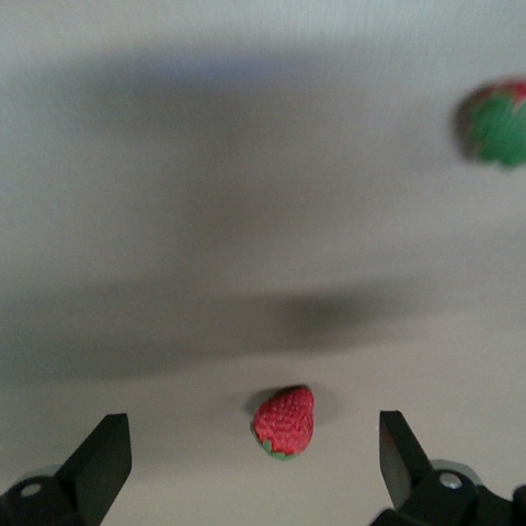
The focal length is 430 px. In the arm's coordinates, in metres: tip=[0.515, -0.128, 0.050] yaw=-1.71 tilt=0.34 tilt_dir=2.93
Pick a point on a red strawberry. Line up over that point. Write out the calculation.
Red strawberry: at (284, 422)
Going straight down, the gripper lands at: (263, 332)
Offset right in the image ≈ 0.010 m
Offset up in the image ≈ -0.043 m
Image right, in the arm's axes = (cos(yaw), sin(yaw)) = (cos(-1.71), sin(-1.71)) = (-0.139, -0.990)
Image up, in the arm's axes = (-sin(yaw), cos(yaw)) = (0.990, -0.139)
Move = offset right × image right + offset up × image up = 0.010 × (-0.139, -0.990) + (-0.043) × (0.990, -0.139) = (-0.044, -0.004) m
New position = tip + move = (0.515, -0.128) + (-0.044, -0.004) = (0.471, -0.132) m
Length of the move = √((-0.044)² + (-0.004)²) = 0.044 m
Lined up to begin with (within 0.02 m)? 0.044 ≥ 0.02, so no
